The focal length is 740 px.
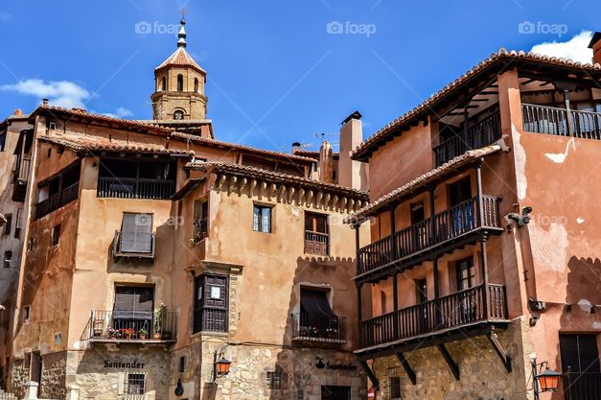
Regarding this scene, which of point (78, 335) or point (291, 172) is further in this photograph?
point (291, 172)

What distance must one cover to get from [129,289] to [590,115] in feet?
62.2

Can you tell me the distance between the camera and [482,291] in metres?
19.7

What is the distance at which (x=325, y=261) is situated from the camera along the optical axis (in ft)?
98.9

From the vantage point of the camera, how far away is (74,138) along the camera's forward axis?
35.0m

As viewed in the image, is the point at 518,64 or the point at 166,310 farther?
the point at 166,310

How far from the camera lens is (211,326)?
2691 centimetres

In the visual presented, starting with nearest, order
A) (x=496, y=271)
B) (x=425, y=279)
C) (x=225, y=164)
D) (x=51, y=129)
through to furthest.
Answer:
1. (x=496, y=271)
2. (x=425, y=279)
3. (x=225, y=164)
4. (x=51, y=129)

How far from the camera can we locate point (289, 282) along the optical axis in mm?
29084

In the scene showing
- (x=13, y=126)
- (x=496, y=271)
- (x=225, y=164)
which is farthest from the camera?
(x=13, y=126)

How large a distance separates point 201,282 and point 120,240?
479cm

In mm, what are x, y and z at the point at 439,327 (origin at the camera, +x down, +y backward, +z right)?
(3668, -20912, 4001)

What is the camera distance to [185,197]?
30.7 meters

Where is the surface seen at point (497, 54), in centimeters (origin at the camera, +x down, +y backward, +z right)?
(-410, -2078, 556)

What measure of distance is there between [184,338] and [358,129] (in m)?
13.5

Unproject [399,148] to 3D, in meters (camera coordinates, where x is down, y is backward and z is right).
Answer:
(-1.86, -26.60, 3.57)

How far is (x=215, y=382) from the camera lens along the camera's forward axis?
26250mm

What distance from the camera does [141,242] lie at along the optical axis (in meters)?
30.5

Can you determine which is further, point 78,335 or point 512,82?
point 78,335

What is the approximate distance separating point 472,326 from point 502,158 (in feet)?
16.0

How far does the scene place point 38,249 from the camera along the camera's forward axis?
109ft

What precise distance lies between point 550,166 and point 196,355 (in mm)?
14202

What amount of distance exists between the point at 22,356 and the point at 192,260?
9.26 metres
